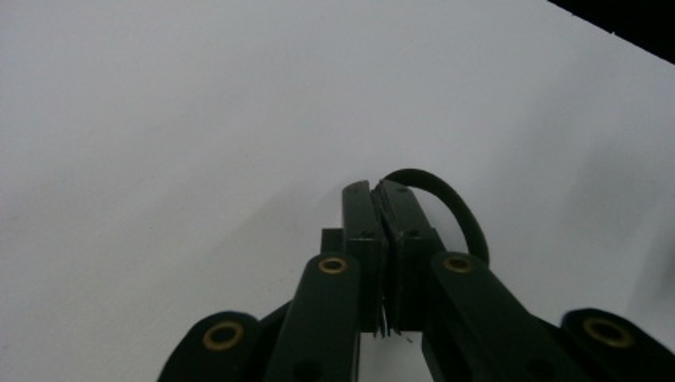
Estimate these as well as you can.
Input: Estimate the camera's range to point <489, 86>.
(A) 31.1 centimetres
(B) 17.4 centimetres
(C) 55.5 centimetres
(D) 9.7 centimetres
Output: (B)
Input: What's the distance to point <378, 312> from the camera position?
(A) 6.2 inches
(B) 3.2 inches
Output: (B)
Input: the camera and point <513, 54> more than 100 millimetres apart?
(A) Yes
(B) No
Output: (A)
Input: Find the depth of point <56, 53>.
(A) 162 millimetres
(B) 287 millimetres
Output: (A)
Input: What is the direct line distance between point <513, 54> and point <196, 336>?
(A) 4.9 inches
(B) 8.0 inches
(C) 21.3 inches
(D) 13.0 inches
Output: (B)
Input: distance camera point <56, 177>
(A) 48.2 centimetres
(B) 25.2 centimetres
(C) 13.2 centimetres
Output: (C)
